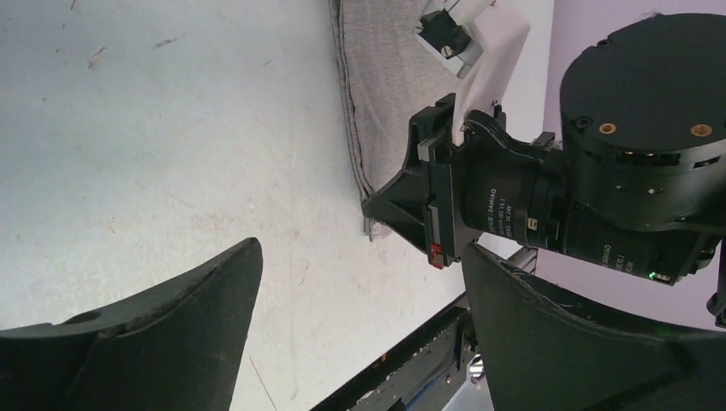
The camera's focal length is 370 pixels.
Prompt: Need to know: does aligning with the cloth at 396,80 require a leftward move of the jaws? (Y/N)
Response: N

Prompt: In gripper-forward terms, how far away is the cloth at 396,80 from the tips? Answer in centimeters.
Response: 21.3 cm

